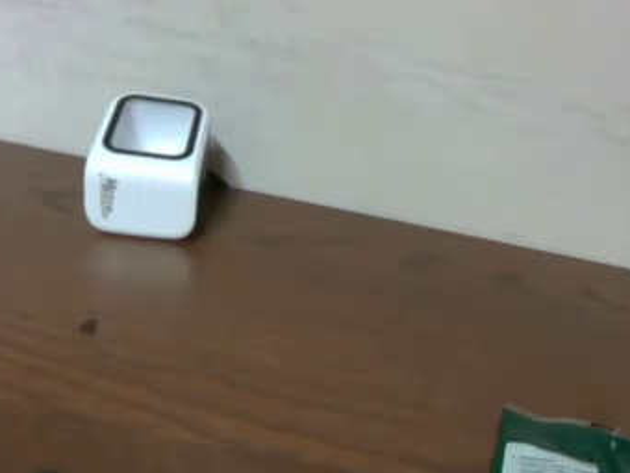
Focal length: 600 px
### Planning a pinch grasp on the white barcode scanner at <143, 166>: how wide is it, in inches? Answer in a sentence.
A grasp on the white barcode scanner at <143, 166> requires a jaw opening of about 3 inches.

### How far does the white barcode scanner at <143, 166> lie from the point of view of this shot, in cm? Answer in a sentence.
From the viewpoint of this photo, the white barcode scanner at <143, 166> is 47 centimeters away.

